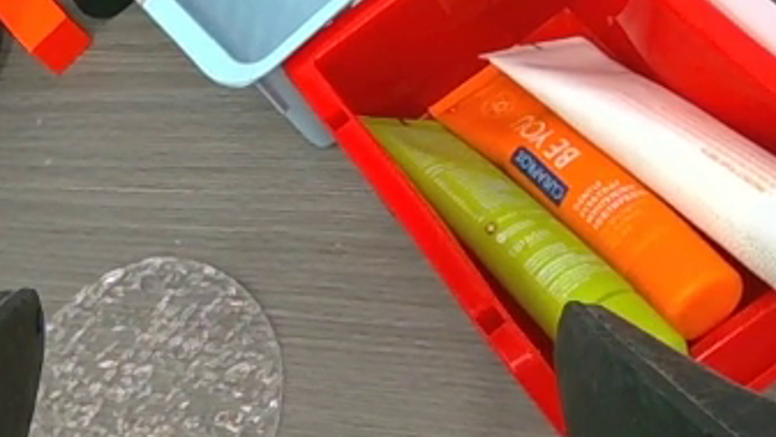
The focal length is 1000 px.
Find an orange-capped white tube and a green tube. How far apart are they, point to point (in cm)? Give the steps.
Orange-capped white tube: pixel (691, 160), depth ≈ 31.2 cm
Green tube: pixel (513, 230), depth ≈ 32.8 cm
Offset in the image plane ≈ 5.7 cm
Depth offset = 32.8 - 31.2 = 1.6 cm
Total distance = sqrt(offset in the image plane^2 + depth offset^2) = sqrt(5.7^2 + 1.6^2) = 5.9 cm
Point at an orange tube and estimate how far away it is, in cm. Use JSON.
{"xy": [585, 202], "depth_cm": 33.6}
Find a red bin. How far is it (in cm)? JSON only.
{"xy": [412, 31], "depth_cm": 37.0}
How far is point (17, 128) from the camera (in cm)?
49.5
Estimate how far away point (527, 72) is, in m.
0.367
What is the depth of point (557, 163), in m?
0.352
